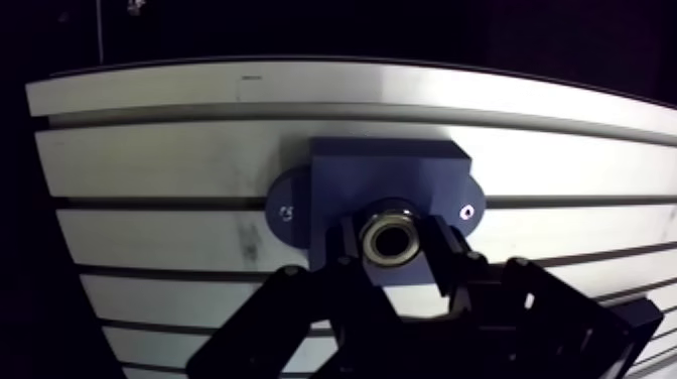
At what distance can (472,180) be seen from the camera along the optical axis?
197 mm

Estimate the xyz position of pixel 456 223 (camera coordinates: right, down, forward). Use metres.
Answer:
(0.068, 0.015, 0.191)

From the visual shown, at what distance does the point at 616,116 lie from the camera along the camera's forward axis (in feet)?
0.628

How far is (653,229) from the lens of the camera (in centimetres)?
23.8

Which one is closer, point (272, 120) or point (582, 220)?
point (272, 120)

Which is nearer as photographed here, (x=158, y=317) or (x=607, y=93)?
(x=607, y=93)

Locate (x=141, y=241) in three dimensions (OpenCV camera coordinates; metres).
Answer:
(-0.107, 0.028, 0.209)

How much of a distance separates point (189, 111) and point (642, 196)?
324 millimetres

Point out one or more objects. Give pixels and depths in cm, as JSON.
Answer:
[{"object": "bearing", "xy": [391, 237], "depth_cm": 18.0}, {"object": "blue housing", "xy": [393, 171], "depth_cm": 17.2}]

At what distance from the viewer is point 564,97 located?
0.606ft

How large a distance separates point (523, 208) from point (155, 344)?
27.0cm

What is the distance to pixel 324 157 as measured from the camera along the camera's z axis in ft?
0.548

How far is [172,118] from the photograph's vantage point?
184 mm

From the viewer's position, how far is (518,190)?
21.0 cm

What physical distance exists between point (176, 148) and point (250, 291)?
0.099m

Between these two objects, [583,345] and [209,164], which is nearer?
[583,345]

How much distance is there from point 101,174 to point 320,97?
12.7 centimetres

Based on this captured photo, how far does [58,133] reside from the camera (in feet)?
0.573
